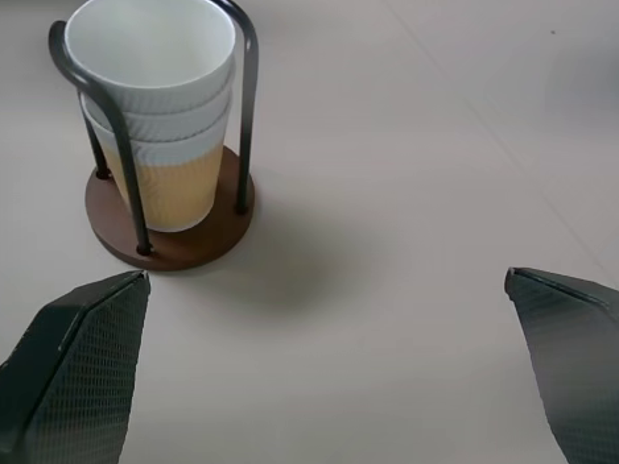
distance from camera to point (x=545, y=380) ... 9.0 centimeters.
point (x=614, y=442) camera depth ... 7.4 centimeters.
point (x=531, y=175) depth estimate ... 39.3 centimeters.
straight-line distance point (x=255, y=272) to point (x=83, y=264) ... 9.9 centimeters.
